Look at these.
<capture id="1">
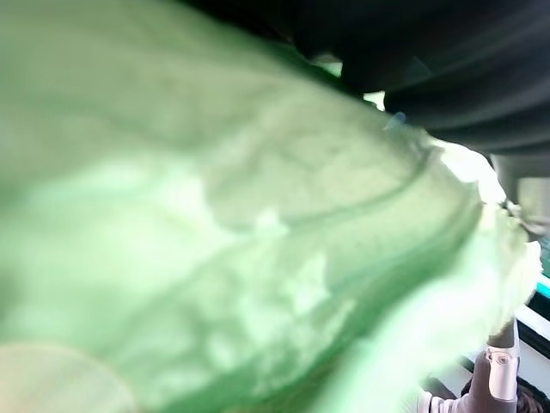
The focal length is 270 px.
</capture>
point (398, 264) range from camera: 3.0 inches.
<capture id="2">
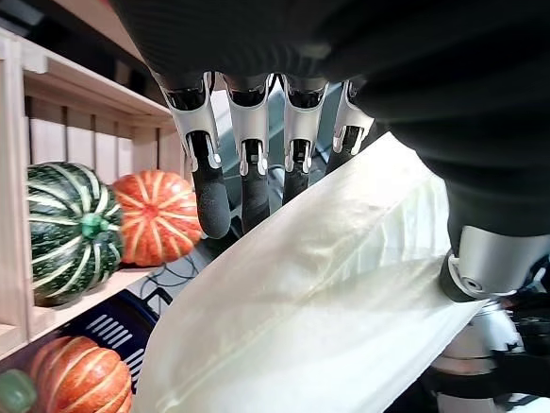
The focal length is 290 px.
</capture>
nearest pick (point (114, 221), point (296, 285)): Point (296, 285).
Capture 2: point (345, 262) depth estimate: 3.8 inches.
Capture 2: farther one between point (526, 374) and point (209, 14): Point (526, 374).
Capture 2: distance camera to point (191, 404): 3.6 inches.
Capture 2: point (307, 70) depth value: 3.0 inches.
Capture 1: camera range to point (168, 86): 2.7 inches.
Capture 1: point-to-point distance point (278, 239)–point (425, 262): 1.7 inches.
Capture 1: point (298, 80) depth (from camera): 3.1 inches.
